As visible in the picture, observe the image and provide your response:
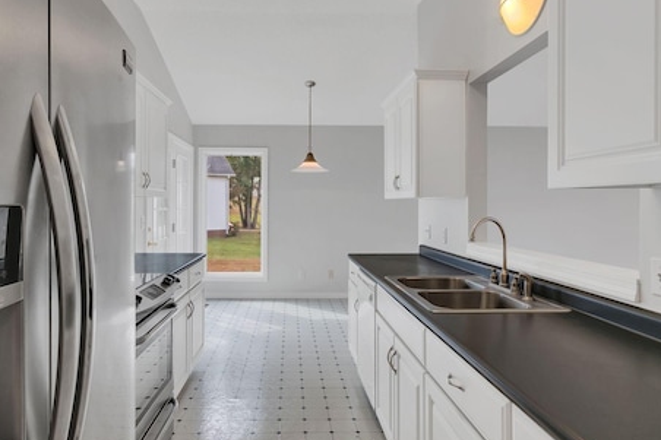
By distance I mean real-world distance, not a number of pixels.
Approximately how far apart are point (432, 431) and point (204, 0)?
3.55 metres

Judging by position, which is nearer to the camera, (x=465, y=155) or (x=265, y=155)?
(x=465, y=155)

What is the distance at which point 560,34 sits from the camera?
53.4 inches

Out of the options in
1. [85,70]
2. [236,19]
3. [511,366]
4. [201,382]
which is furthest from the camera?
[236,19]

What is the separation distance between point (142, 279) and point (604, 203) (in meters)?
5.14

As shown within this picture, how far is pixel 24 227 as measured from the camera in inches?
28.1

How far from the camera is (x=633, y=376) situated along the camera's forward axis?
1.13 m

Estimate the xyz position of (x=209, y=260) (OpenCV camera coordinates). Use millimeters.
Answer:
(-1698, 571, 6301)

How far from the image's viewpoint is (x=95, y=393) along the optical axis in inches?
39.4

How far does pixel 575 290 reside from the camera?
1810mm

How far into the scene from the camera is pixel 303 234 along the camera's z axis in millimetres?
6298

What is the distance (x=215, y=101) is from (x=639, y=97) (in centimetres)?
513

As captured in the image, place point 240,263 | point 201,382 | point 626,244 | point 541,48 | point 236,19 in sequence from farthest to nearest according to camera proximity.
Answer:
point 240,263
point 626,244
point 236,19
point 201,382
point 541,48

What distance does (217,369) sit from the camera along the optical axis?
357cm

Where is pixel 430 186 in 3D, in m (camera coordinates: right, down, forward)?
(0.60, -0.21, 2.82)

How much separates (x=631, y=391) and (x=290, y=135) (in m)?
5.56

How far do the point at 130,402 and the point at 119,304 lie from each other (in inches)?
12.1

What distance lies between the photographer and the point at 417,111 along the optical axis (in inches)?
110

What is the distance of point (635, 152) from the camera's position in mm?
1097

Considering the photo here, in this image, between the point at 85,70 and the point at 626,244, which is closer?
the point at 85,70

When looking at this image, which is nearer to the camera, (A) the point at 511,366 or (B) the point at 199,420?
(A) the point at 511,366

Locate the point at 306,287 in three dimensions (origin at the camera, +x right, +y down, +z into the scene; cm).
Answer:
(-35, 93, 631)

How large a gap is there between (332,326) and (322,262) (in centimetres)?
156
